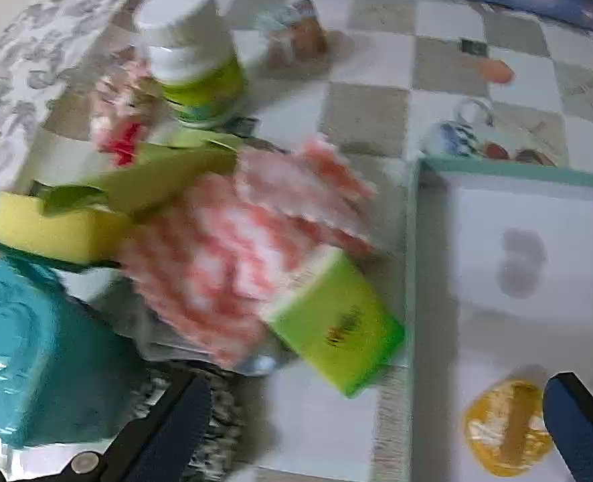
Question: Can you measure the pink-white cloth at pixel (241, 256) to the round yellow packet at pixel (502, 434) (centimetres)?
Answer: 15.7 centimetres

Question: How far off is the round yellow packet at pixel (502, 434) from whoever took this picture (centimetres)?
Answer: 16.5 centimetres

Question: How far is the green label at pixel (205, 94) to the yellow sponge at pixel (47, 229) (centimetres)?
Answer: 13.9 centimetres

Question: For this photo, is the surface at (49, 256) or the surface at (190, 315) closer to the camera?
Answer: the surface at (49, 256)

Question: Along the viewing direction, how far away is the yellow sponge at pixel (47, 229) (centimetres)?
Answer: 15.9 centimetres

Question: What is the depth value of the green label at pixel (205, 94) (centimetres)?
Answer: 25.4 centimetres

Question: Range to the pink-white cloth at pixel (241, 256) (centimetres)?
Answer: 20.5 centimetres

